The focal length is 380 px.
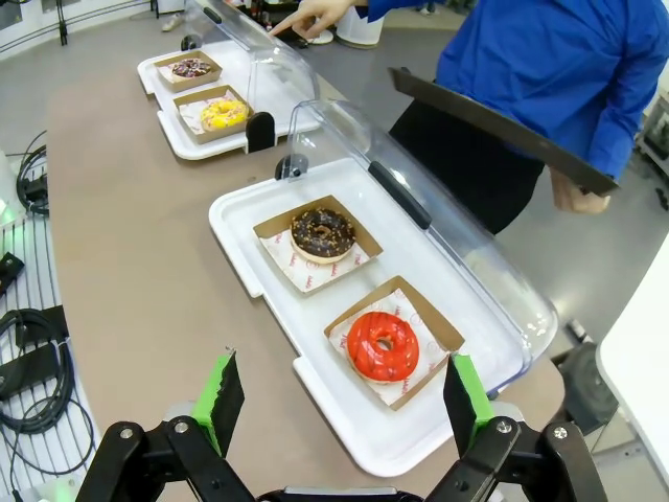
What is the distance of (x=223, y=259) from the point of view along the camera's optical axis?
0.524m

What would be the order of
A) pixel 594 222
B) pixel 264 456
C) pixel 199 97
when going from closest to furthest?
pixel 264 456 → pixel 199 97 → pixel 594 222

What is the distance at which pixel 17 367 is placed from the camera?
1.555 ft

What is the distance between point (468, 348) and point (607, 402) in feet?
3.318

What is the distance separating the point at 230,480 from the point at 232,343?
1.316 ft

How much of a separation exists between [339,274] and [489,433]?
0.442 meters

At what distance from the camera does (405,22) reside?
3.760 metres

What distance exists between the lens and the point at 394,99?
2605 mm

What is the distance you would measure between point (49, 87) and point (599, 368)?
11.387 feet

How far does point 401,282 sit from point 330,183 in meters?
0.221

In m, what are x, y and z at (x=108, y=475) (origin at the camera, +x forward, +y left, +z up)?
(0.069, 0.055, -0.052)

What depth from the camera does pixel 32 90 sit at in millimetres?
2082

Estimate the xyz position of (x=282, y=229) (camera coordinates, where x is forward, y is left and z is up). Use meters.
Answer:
(0.554, 0.077, 0.043)

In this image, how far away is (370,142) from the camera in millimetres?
429

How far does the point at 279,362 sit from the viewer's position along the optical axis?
452 millimetres

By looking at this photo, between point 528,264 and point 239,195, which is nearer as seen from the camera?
point 239,195

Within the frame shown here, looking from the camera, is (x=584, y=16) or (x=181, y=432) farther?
(x=584, y=16)

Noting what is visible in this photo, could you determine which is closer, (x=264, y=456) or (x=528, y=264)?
(x=264, y=456)

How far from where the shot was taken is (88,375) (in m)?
0.391

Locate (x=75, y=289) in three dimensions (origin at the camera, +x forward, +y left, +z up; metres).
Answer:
(0.453, 0.372, -0.044)

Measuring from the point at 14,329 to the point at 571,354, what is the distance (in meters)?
1.635

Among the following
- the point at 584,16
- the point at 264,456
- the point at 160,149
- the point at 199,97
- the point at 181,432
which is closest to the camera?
the point at 181,432

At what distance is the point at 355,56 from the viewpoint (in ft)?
9.595
